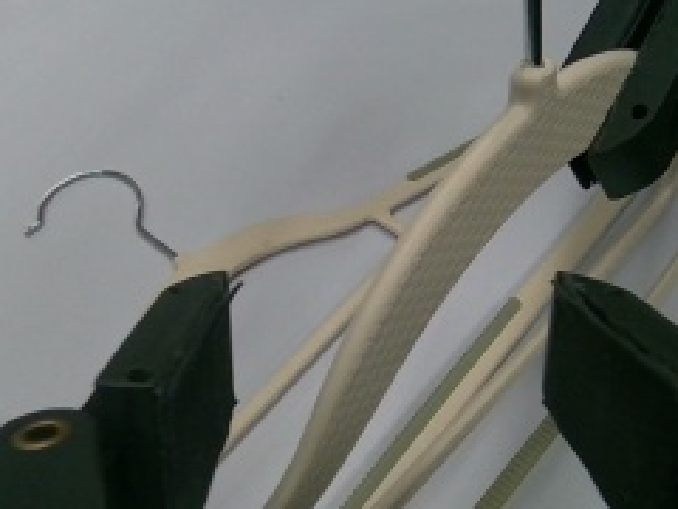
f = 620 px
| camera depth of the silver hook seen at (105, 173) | 29.4cm |
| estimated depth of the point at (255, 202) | 28.7cm |
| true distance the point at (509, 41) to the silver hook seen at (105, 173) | 24.2cm |
